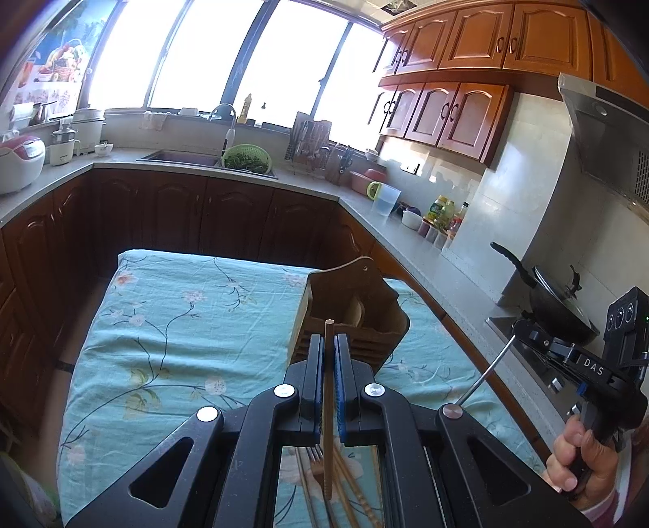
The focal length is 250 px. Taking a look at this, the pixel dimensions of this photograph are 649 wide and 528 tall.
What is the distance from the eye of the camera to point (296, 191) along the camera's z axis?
1349mm

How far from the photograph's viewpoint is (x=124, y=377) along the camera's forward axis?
267 mm

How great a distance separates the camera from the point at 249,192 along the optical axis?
1.271 metres

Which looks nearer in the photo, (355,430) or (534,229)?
(355,430)

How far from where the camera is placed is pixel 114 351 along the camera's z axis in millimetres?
291

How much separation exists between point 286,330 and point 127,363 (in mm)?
294

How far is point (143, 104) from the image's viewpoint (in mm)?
1162

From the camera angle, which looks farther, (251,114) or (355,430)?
(251,114)

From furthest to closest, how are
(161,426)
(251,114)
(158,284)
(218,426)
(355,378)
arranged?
(251,114)
(158,284)
(161,426)
(355,378)
(218,426)

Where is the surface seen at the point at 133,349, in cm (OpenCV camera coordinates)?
(-29.7, 11.2, 31.0)

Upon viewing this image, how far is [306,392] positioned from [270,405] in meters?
0.015

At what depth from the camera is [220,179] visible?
1.175m

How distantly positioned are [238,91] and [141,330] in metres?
1.676

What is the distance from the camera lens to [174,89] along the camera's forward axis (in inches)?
46.60

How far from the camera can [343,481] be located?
0.256 meters

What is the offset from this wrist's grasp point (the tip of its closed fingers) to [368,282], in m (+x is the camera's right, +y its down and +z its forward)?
(0.069, -0.028, 0.258)

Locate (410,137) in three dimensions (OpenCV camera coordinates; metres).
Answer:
(0.574, -0.913, 1.425)

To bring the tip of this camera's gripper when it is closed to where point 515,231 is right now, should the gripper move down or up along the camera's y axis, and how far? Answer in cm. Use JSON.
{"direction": "up", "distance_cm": 21.3}

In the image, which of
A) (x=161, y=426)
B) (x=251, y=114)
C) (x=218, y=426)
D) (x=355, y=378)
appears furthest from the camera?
(x=251, y=114)

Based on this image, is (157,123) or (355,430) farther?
(157,123)

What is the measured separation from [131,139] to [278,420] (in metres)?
2.089

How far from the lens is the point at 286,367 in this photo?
404mm

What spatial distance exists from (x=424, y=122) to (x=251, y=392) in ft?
5.443

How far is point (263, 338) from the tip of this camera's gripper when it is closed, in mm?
333

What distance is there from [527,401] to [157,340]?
2.415 feet

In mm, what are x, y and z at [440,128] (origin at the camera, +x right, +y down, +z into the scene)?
(661, -840, 1149)

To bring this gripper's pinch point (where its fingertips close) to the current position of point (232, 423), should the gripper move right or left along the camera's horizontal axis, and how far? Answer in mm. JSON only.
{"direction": "left", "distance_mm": 27}
